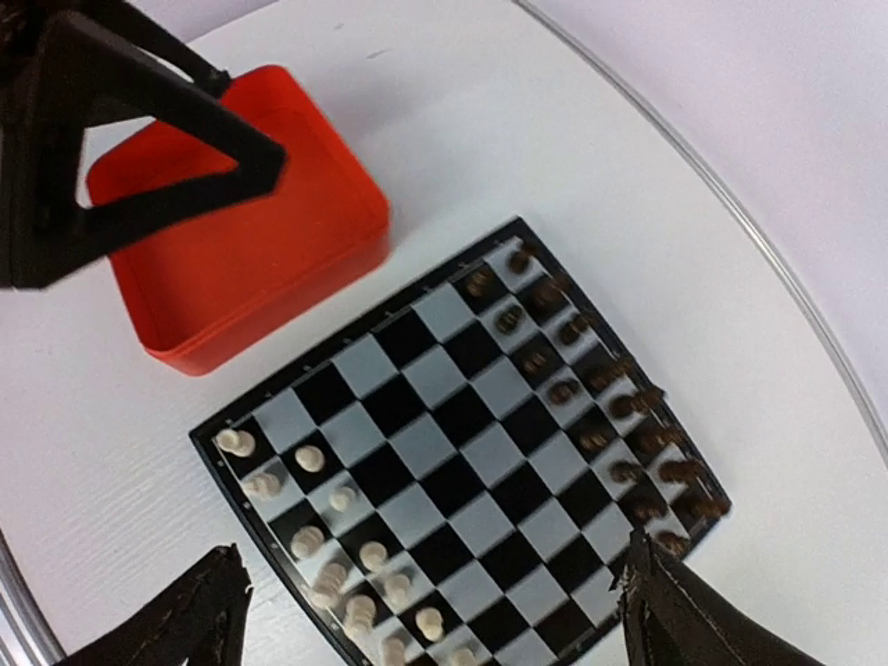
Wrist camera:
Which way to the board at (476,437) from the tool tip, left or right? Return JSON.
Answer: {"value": "right"}
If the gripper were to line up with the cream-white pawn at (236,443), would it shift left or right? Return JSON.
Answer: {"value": "left"}
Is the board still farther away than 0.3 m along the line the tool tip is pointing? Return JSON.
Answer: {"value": false}
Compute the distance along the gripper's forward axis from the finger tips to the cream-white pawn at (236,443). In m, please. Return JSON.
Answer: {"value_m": 0.160}
